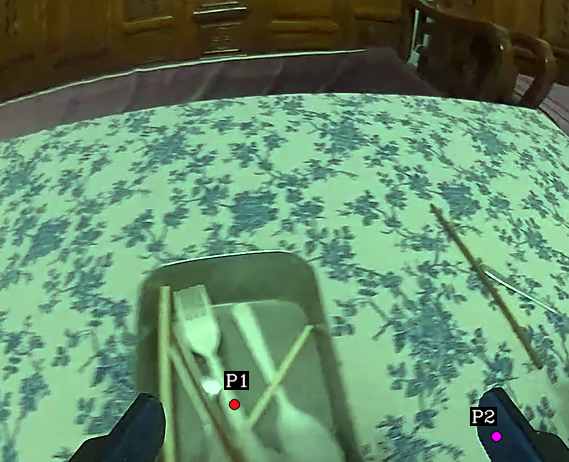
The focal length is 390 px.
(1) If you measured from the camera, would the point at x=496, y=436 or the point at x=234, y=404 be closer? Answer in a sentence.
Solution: It looks like the point at x=496, y=436 is nearer.
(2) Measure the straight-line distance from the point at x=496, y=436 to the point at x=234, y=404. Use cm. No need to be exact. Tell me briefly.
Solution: Approximately 18 centimeters.
